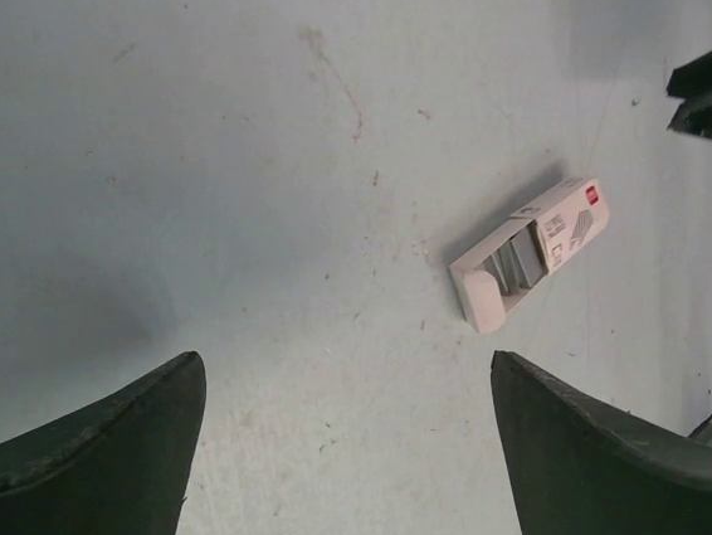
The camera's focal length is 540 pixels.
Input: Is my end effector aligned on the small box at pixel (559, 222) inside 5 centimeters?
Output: No
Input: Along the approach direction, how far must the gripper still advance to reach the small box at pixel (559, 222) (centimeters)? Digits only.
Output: 10.4
